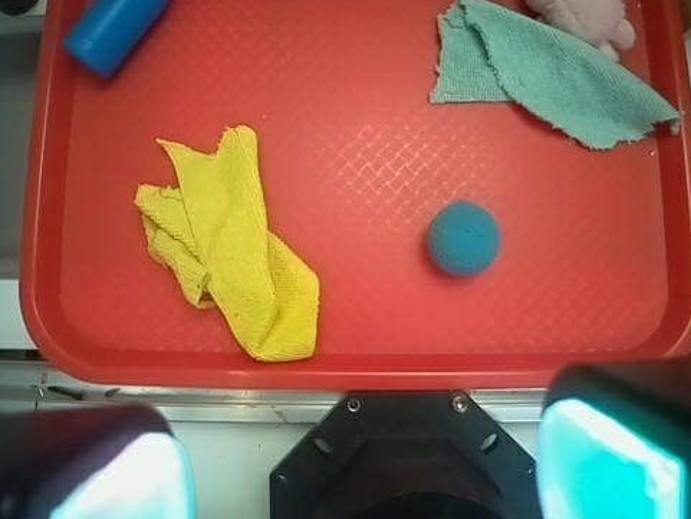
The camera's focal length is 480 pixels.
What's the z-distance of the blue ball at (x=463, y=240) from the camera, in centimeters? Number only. 24.8
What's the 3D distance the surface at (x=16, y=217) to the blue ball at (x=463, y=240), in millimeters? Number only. 272
